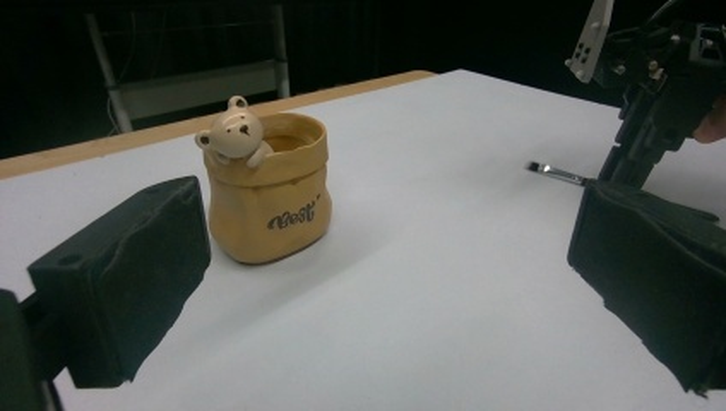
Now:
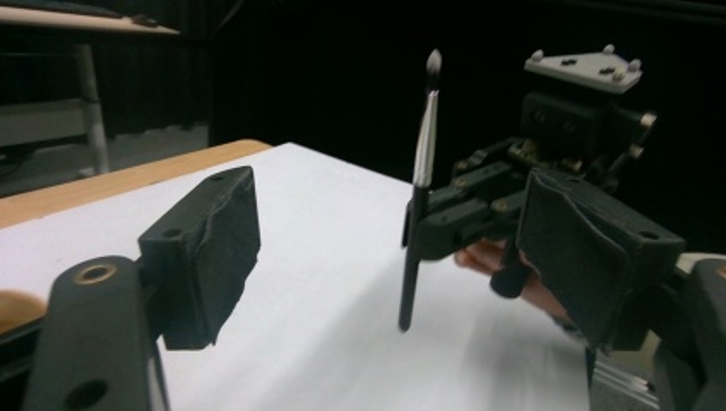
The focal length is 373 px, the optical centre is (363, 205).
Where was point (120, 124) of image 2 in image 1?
[300, 80]
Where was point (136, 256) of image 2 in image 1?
[343, 137]
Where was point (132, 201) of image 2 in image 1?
[335, 104]
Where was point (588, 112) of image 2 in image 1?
out of view
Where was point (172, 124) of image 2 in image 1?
[339, 80]
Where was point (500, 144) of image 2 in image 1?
moved
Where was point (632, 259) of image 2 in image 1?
on the gripper
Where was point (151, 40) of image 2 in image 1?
out of view
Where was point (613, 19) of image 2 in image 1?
out of view
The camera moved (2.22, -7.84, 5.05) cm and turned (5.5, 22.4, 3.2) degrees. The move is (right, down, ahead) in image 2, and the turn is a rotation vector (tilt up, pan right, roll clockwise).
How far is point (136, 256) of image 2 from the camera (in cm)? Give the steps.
Same point in image 1: (343, 137)
Lens distortion: small
Without the rotation = (343, 137) rotated by (-5.5, -22.4, -3.2) degrees = (183, 174)
Shift in y = 174 - 256 = -82 px
Pixels from centre = 174 - 205 = -31 px
Depth = (focal length * move down - pixels from centre * move ahead) / shift = (373 * (-7.84) - (-31) * 5.05) / (-82) = (-2924.32 - (-156.55)) / (-82) = -2767.77 / (-82) = 33.8 cm
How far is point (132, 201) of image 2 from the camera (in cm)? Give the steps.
Same point in image 1: (335, 104)
Lens distortion: small
Without the rotation = (335, 104) rotated by (-5.5, -22.4, -3.2) degrees = (172, 139)
Shift in y = 139 - 201 = -62 px
Pixels from centre = 139 - 205 = -66 px
Depth = (focal length * move down - pixels from centre * move ahead) / shift = (373 * (-7.84) - (-66) * 5.05) / (-62) = (-2924.32 - (-333.3)) / (-62) = -2591.02 / (-62) = 41.8 cm
